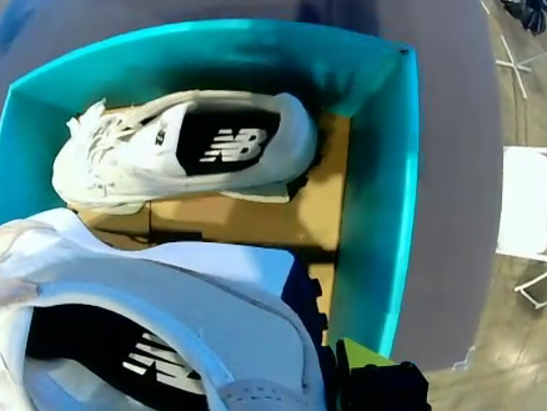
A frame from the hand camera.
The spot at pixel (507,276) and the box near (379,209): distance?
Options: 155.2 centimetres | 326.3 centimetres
155.2 centimetres
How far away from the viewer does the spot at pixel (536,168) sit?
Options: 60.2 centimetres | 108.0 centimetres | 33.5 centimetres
60.2 centimetres
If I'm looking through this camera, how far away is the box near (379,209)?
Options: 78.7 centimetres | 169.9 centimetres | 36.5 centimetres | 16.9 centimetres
16.9 centimetres
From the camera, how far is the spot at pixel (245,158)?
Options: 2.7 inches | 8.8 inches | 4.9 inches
8.8 inches
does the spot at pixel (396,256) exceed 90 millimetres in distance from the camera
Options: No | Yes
Yes
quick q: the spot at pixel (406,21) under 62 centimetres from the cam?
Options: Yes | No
Yes
